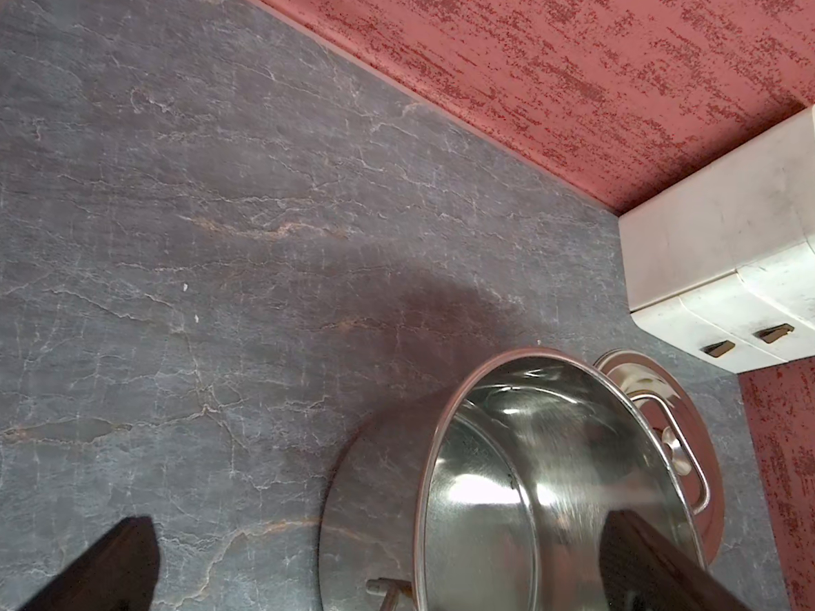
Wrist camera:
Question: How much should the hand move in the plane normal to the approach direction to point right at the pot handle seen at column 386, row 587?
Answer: right 0.004 m / down 0.184 m

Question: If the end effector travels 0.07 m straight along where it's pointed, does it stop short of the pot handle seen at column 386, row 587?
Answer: yes

